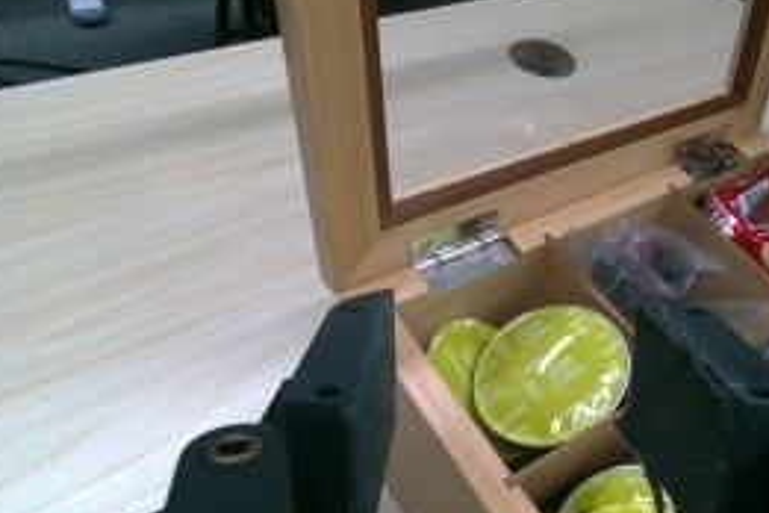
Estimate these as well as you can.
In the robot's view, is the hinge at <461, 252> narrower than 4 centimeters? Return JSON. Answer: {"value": true}
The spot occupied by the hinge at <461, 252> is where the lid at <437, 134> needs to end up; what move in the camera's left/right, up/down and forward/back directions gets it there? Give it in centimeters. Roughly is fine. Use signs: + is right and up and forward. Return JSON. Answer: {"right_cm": 1, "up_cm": -4, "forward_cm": -1}
